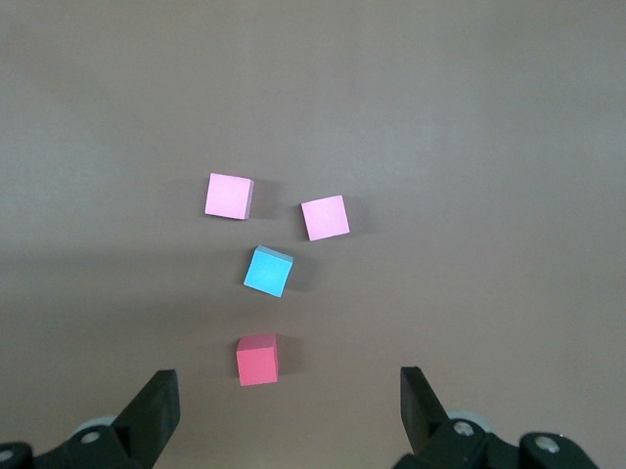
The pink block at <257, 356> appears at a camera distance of 59.2 centimeters.
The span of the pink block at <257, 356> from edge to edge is 6.1 centimeters.
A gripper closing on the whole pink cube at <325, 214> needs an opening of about 6.2 centimeters.
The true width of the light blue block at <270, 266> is 5.9 centimeters.
